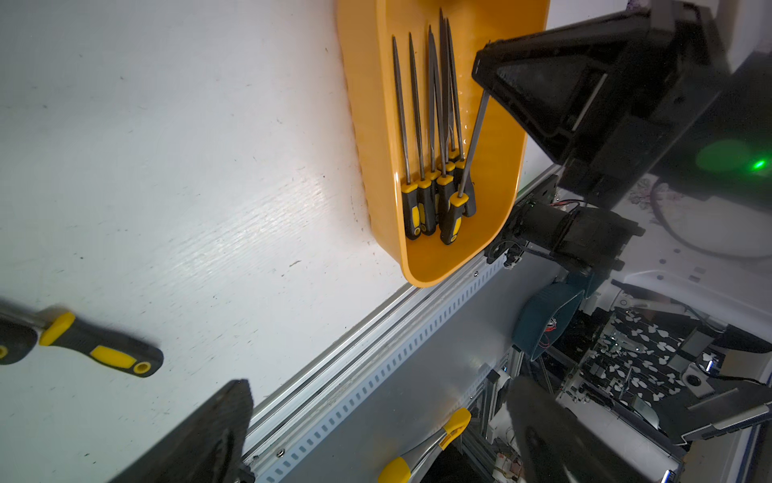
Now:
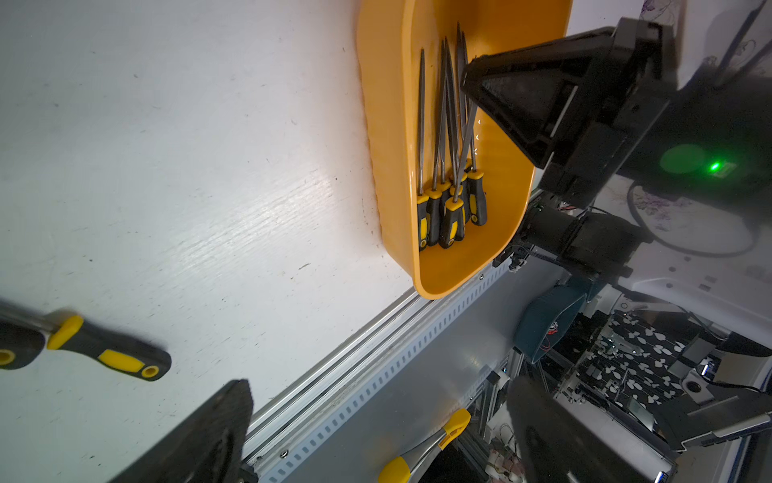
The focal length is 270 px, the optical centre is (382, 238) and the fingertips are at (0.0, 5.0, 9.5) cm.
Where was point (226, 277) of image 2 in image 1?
[217, 274]
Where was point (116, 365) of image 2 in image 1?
[108, 361]
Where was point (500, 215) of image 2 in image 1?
[489, 206]
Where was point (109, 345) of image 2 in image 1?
[101, 341]
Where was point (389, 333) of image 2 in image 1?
[383, 331]
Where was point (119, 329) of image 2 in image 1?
[111, 326]
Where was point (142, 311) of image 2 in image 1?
[133, 308]
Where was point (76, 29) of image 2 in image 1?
[65, 32]
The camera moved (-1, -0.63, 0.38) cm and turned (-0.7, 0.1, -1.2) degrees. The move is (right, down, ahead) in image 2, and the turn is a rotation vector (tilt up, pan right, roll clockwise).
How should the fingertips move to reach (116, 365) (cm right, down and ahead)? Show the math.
Match in image 1: (108, 361)
Lens distortion: small
With the camera's turn undone = (108, 361) rotated by (0.7, -0.1, 1.2) degrees = (106, 352)
Parallax in y = 352 - 365 = -13 px
Pixels from centre = 352 - 238 = 114 px
Depth = (focal length × move down - pixels from centre × move ahead) / parallax = (270 × (-0.63) - 114 × 0.38) / (-13) = (-170.1 - 43.32) / (-13) = -213.42 / (-13) = 16.4 cm
Right of the camera ≈ -16.2 cm
Down from the camera ≈ 7.3 cm
From the fingertips = (right, down, depth) - fingertips = (-16.2, 7.3, 16.4) - (0.0, 5.0, 9.5) = (-16.2, 2.3, 6.9) cm
If I closed now, would that point be between the fingertips? no
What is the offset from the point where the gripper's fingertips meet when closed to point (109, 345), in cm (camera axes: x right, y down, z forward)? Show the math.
Match in image 1: (101, 341)
Lens distortion: small
With the camera's turn undone = (101, 341) rotated by (0.7, -0.1, 1.2) degrees = (99, 332)
Parallax in y = 332 - 345 = -13 px
Pixels from centre = 332 - 238 = 94 px
Depth = (focal length × move down - pixels from centre × move ahead) / parallax = (270 × (-0.63) - 94 × 0.38) / (-13) = (-170.1 - 35.72) / (-13) = -205.82 / (-13) = 15.8 cm
Right of the camera ≈ -16.0 cm
Down from the camera ≈ 5.9 cm
From the fingertips = (right, down, depth) - fingertips = (-16.0, 5.9, 15.8) - (0.0, 5.0, 9.5) = (-16.0, 0.9, 6.3) cm
If I closed now, would that point be between the fingertips? no
